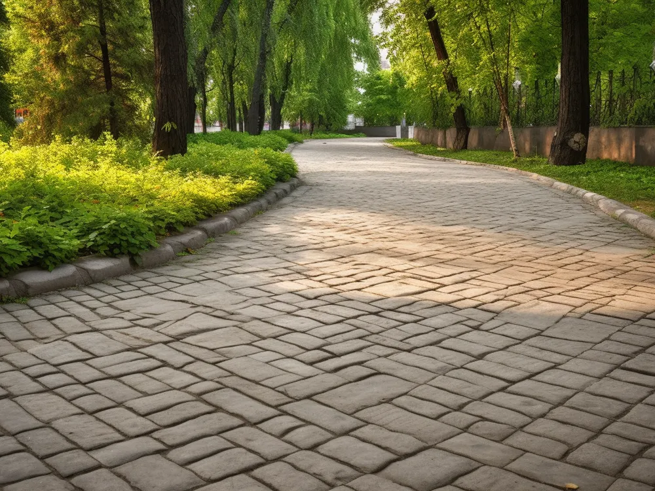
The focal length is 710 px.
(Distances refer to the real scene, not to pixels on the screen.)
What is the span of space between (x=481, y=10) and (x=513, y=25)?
4.09 feet

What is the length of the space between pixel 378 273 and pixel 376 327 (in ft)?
5.34

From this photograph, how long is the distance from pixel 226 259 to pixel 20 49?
20140 mm

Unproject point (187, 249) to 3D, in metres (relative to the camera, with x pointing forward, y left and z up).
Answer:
(7.51, 1.50, -0.05)

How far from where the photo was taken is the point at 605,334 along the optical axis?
4.77 meters

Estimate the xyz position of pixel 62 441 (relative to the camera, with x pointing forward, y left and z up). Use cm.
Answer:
(314, 119, -88)

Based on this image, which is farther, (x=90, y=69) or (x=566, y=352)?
(x=90, y=69)

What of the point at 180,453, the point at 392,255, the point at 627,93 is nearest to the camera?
the point at 180,453

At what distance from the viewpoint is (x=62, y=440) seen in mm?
3149

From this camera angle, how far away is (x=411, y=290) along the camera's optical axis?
5.90 m

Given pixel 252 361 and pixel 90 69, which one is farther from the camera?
pixel 90 69

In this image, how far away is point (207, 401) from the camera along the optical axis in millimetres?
3611

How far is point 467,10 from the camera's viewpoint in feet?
69.4

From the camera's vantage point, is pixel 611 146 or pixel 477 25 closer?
pixel 611 146

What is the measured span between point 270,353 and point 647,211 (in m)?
7.29

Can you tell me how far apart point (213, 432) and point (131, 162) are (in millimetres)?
10136

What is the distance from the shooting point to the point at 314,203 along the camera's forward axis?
11828 mm

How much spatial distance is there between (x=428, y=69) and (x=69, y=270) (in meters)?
21.4

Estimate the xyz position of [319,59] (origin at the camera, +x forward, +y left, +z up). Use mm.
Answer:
(32445, 386, 8568)

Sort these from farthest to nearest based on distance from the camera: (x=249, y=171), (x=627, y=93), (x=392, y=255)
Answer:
1. (x=627, y=93)
2. (x=249, y=171)
3. (x=392, y=255)

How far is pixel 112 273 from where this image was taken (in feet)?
20.8

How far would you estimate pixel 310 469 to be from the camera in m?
2.94

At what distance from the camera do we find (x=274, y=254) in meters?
7.41
